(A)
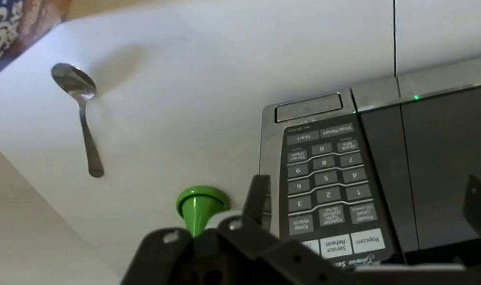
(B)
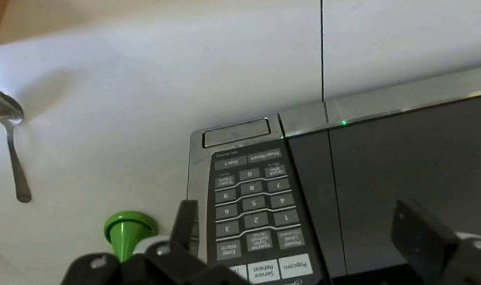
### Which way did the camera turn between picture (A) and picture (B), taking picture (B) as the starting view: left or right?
left

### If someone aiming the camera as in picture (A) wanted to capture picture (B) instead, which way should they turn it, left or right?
right

